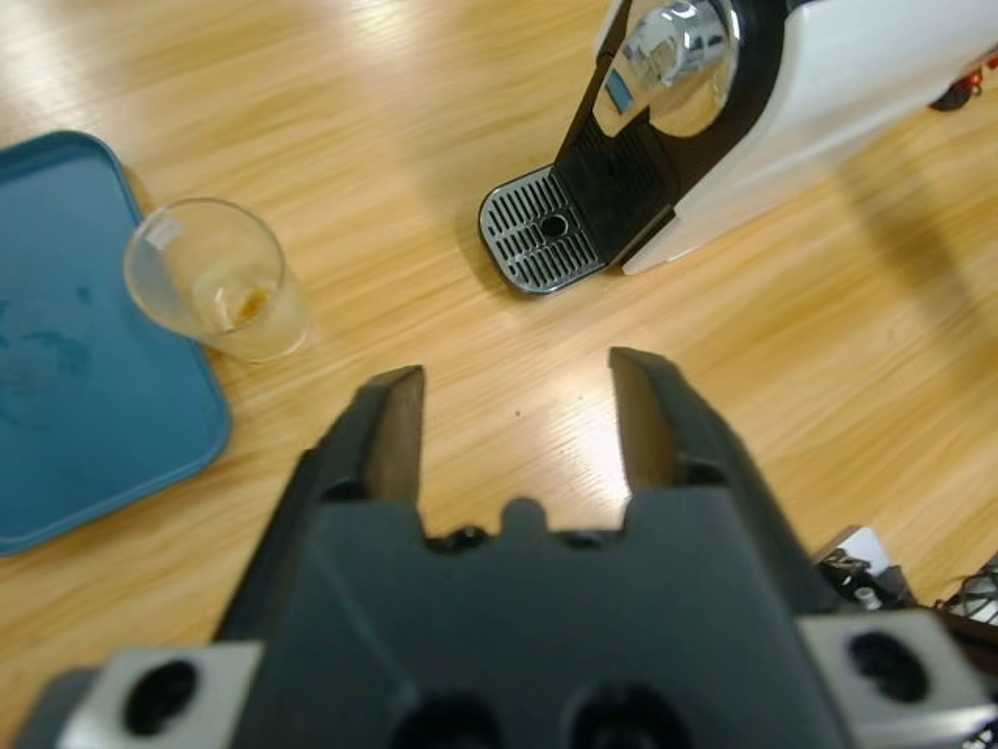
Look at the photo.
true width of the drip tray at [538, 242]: 7.2 cm
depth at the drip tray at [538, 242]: 33.1 cm
